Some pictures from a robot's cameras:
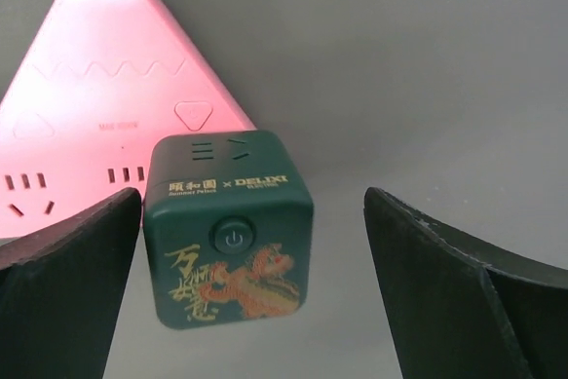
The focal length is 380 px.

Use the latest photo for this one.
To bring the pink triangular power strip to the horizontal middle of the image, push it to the right.
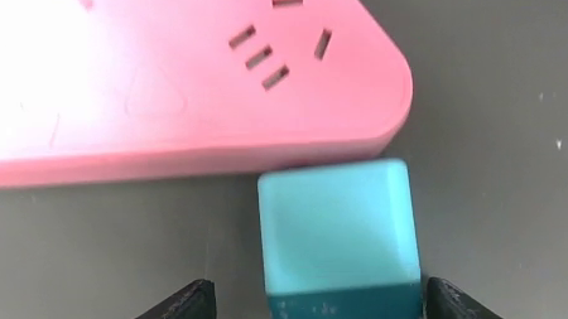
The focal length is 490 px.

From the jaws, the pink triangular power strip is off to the left as seen in the photo.
